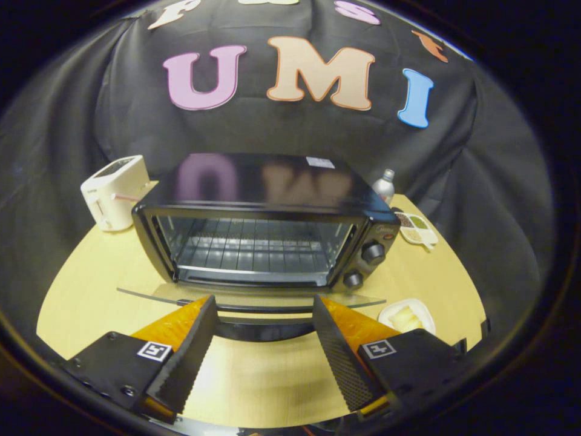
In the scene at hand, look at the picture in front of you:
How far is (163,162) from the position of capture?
634 mm

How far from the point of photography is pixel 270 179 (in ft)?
0.86

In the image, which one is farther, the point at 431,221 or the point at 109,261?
the point at 431,221

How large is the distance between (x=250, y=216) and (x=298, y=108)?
0.55m

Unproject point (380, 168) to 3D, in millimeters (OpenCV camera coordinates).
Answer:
(367, -227, 720)

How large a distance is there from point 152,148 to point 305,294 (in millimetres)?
770

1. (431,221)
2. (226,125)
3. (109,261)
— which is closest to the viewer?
(109,261)

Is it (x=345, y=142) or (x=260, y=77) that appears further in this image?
(x=345, y=142)

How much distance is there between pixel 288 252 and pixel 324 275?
76 millimetres

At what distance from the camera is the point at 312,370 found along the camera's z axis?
0.21 metres

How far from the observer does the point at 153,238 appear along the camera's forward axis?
21.1 cm

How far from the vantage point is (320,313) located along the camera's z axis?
12.1 cm

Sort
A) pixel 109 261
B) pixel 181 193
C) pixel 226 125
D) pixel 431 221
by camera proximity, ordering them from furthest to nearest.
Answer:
pixel 431 221, pixel 226 125, pixel 109 261, pixel 181 193

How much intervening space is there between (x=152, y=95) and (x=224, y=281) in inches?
29.64

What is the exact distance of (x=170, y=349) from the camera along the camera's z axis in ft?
0.18

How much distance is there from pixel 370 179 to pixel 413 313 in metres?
0.61

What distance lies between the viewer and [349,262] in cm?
26.7

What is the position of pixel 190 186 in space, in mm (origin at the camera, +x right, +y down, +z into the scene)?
(-125, -48, 227)

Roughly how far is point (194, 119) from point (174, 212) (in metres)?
0.56

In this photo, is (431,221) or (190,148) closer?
(190,148)

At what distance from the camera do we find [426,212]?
888 millimetres

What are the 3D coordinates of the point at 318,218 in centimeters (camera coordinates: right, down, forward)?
(3.0, 0.0, 21.4)

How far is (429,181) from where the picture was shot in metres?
0.76
